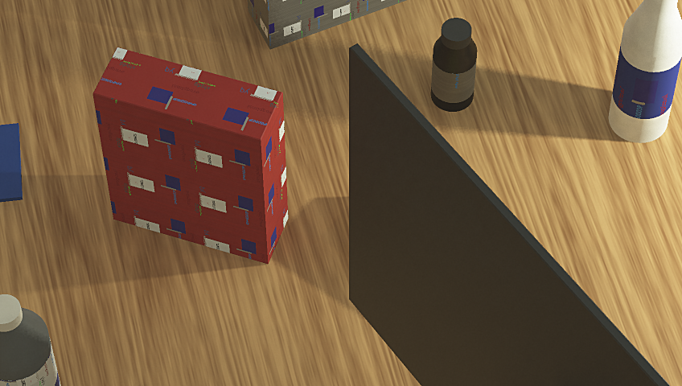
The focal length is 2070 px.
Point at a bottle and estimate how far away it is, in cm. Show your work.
Pixel: (453, 66)
Edges: (433, 63), (475, 66)
Apparent span = sqrt((475 - 433)^2 + (66 - 63)^2) = 42 px
Physical span: about 4.2 cm
Distance from the camera = focal length * physical span / apparent span = 2070 * 4.2 / 42 = 207.0 cm
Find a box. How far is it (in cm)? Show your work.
Pixel: (193, 153)
Edges: (99, 130), (285, 181)
Apparent span = sqrt((285 - 99)^2 + (181 - 130)^2) = 193 px
Physical span: about 18.3 cm
Distance from the camera = focal length * physical span / apparent span = 2070 * 18.3 / 193 = 196.3 cm
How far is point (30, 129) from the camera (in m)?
2.10
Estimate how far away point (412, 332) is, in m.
1.79
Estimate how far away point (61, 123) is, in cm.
209.9
